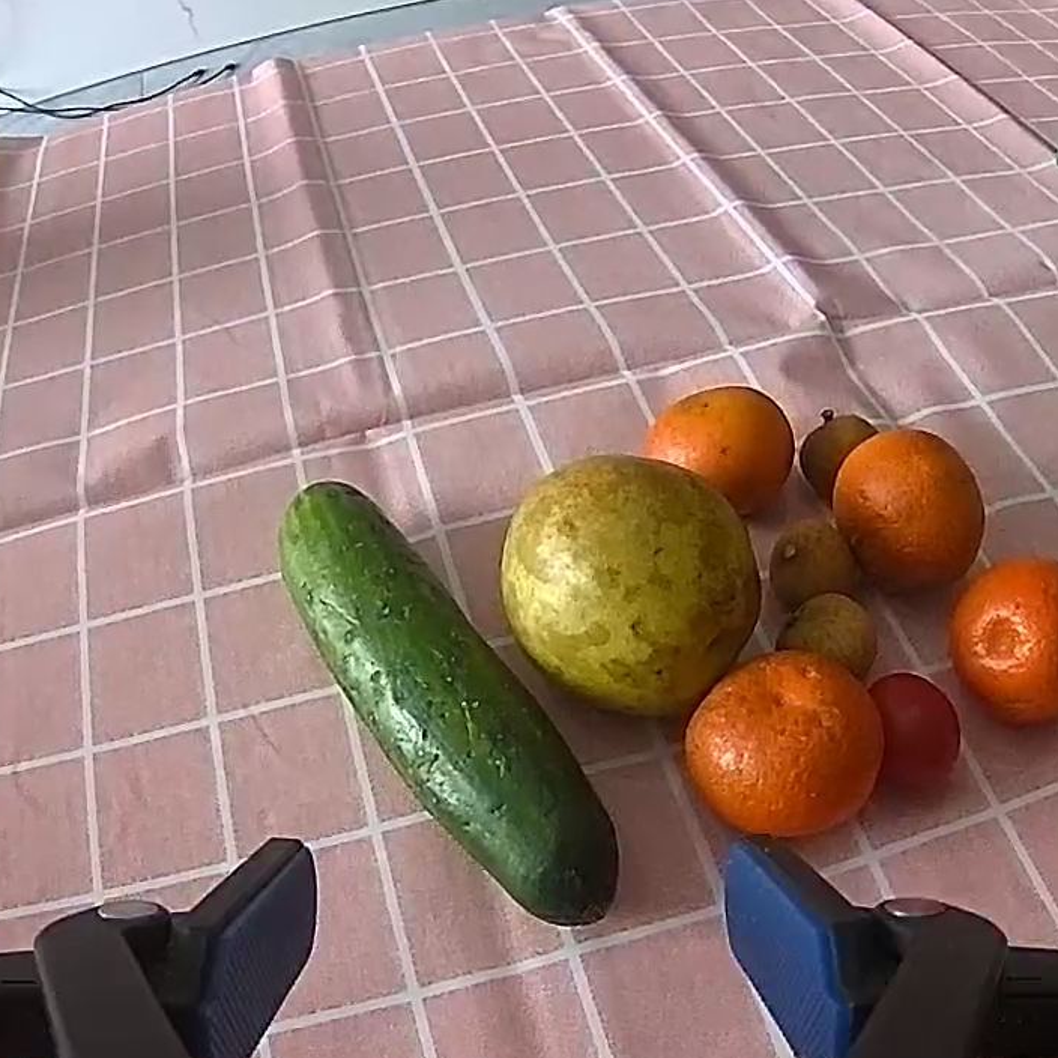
1. If one sentence says the cherry tomato at pixel column 915, row 726 is not left of centre and another says the cherry tomato at pixel column 915, row 726 is not right of centre, which sentence is wrong, the second or the first?
the second
2. From the camera's view, can you rule out the cucumber being to the left of the cherry tomato at pixel column 915, row 726?
no
